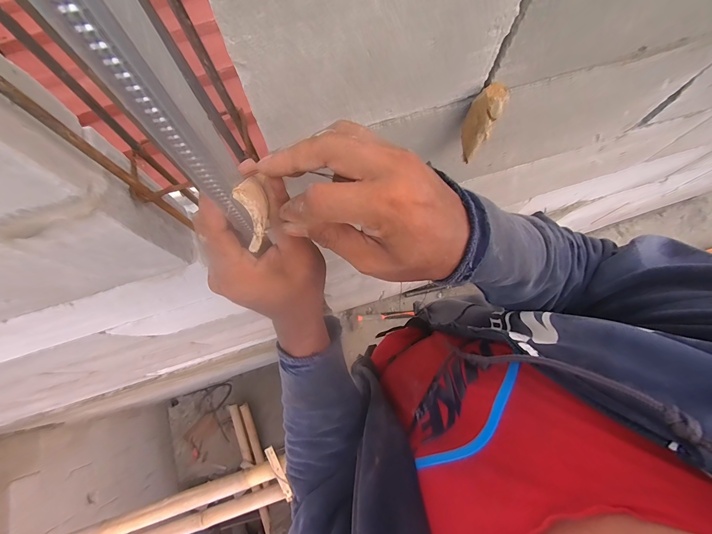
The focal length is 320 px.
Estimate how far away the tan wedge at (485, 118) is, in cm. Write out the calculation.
Opposite edges: (505, 86), (463, 160)
Actual size ~ 9.4 cm
Size in the image = sqrt((505 - 463)**2 + (160 - 86)**2) = 85 px
Depth = focal length * actual size / size in the image = 320 * 9.4 / 85 = 35.4 cm
